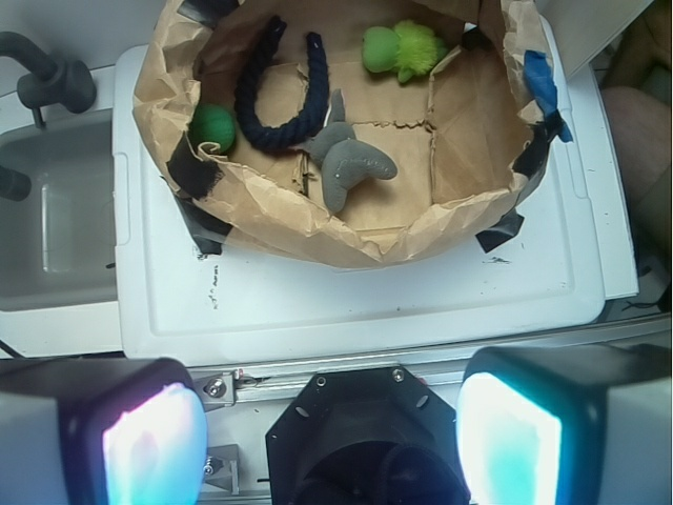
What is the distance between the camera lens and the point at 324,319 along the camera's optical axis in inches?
10.80

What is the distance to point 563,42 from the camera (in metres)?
0.28

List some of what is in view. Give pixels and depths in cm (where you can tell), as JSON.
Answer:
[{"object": "crumpled brown paper bowl", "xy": [317, 221]}, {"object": "white tray", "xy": [347, 305], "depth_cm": 27.5}, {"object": "small dark green ball", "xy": [212, 126], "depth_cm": 26.3}, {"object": "shaggy yellow-green tuft", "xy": [402, 49], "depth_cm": 27.0}]

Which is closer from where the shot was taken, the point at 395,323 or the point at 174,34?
the point at 174,34

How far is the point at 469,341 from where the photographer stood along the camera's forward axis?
0.893ft

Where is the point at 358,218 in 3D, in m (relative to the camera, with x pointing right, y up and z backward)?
(0.031, 0.032, -0.281)

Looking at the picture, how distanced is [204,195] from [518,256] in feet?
0.80

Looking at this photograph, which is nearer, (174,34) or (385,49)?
(174,34)

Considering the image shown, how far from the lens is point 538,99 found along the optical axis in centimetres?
17.9

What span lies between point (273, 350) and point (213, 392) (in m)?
0.06

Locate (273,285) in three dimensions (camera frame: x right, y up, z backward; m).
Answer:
(-0.037, -0.022, -0.278)

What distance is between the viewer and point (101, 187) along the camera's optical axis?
11.68 inches

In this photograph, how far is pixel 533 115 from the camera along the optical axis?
0.17m

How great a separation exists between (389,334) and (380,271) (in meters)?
0.05

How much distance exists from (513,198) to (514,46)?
0.328ft

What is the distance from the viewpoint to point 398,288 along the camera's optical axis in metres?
0.28

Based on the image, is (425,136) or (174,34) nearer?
(174,34)

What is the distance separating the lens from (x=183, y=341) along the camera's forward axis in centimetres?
27.5
